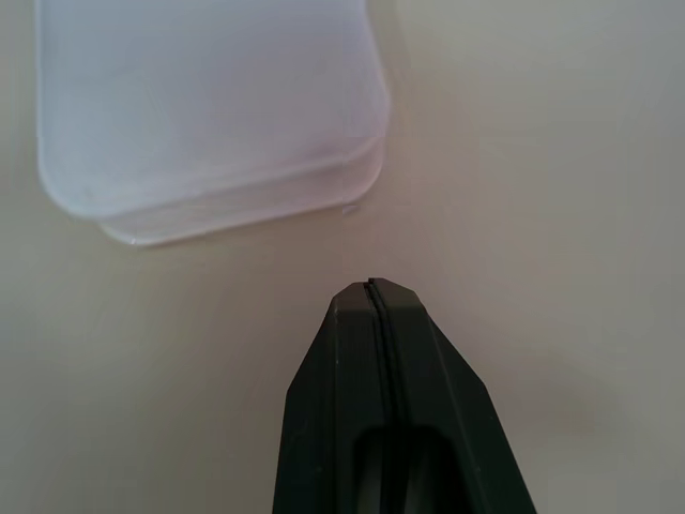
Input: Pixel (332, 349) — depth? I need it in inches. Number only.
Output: 2.6
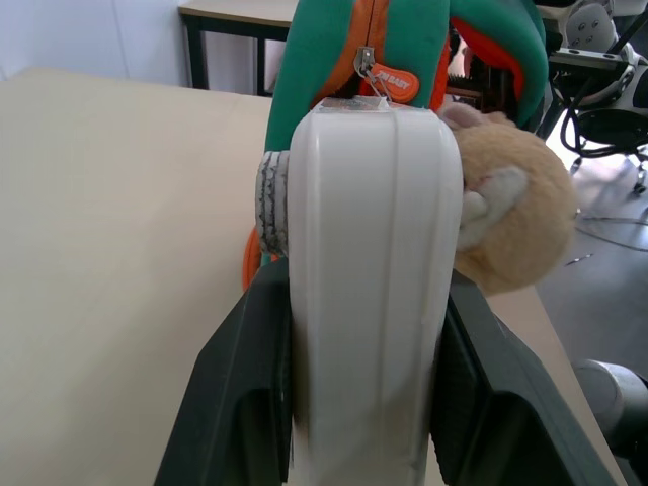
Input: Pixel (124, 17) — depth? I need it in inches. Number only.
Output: 31.3
